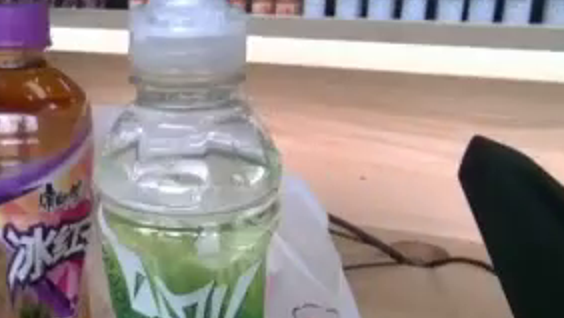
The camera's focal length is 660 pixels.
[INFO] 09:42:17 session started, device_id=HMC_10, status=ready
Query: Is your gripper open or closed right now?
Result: Can't tell from this view
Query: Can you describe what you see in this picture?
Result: Two drink bottles stand close together on a wooden surface, with white plastic-like material behind them, a dark cable nearby and a dark pointed shape at the right edge.
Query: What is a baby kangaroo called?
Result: A joey
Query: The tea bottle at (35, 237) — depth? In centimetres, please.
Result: ~27.1 centimeters
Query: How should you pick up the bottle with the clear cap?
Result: Grip its body gently and keep it upright
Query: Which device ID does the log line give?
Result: The device ID in the log is HMC_10.
